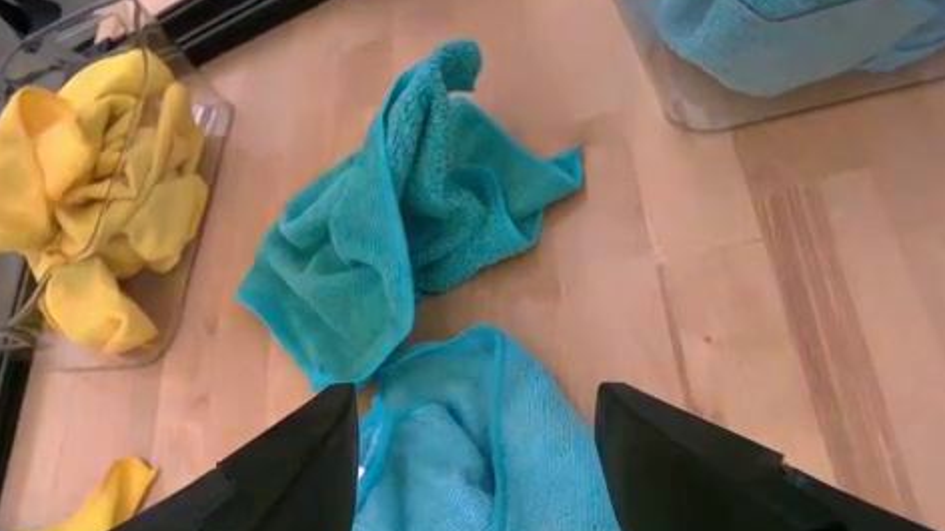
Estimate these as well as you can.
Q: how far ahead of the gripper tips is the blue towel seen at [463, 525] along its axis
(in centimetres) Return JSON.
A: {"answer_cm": 11.9}
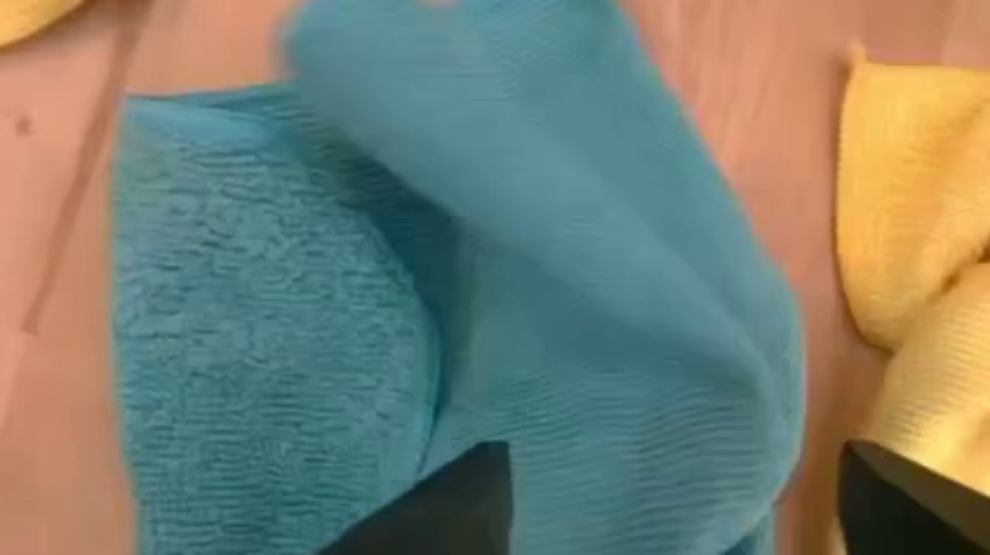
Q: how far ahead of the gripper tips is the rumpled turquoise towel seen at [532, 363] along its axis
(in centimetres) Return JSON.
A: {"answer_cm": 4.5}
